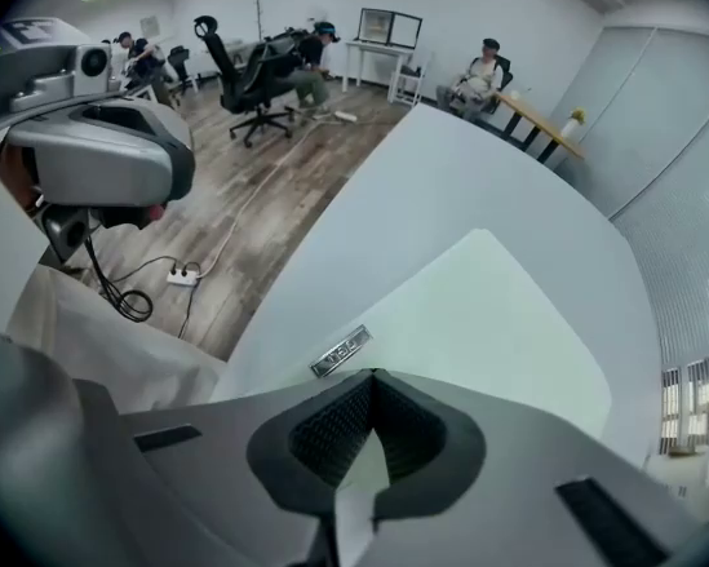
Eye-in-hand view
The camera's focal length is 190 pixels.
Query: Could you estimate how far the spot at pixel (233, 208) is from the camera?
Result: The spot at pixel (233, 208) sits about 1114 millimetres away.
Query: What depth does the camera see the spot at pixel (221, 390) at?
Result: Looks like 146 millimetres.
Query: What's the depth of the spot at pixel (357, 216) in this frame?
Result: 230 millimetres from the camera.
